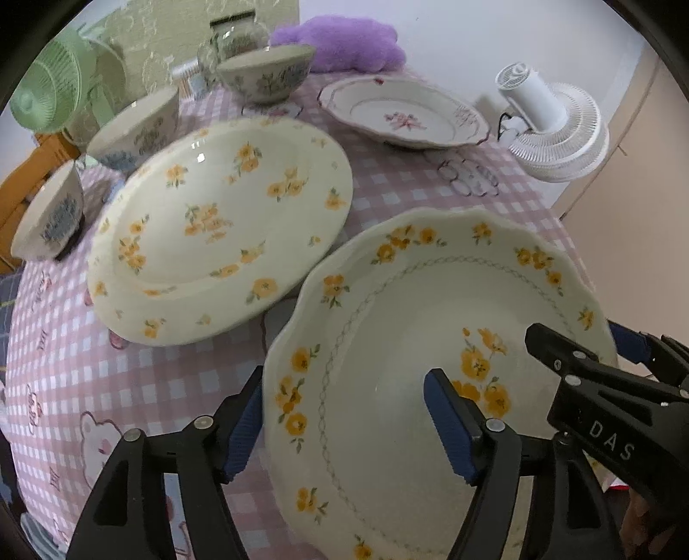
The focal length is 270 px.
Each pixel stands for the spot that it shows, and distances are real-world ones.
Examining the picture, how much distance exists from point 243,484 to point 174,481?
1.88 inches

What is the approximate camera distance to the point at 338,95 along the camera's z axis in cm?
21.9

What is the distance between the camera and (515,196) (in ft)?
0.657

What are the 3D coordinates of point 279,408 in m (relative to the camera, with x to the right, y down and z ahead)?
(-0.025, 0.040, 0.092)

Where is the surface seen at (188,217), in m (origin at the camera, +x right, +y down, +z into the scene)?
(-0.122, -0.064, 0.170)

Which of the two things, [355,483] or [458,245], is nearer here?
[355,483]

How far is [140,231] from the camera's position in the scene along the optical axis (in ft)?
0.511

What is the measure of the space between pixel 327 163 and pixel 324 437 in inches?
6.16

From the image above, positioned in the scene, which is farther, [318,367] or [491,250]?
[491,250]

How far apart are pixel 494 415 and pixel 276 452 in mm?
112

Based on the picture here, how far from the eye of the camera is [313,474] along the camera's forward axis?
0.088 meters

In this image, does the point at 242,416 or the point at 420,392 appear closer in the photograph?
the point at 242,416

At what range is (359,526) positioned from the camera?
85mm

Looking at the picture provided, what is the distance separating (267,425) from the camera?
87 millimetres

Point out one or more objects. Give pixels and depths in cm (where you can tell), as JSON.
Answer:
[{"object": "wooden chair", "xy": [26, 181]}, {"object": "glass jar", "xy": [234, 36]}, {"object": "red motif", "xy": [405, 116], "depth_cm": 23.7}, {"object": "purple plush", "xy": [344, 41]}, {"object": "green fan", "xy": [56, 86]}, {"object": "larger round yellow-flower plate", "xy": [219, 228], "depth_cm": 16.6}]

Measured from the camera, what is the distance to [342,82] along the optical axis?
22.5 cm

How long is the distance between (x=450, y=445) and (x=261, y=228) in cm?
15.8

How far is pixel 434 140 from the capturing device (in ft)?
0.724
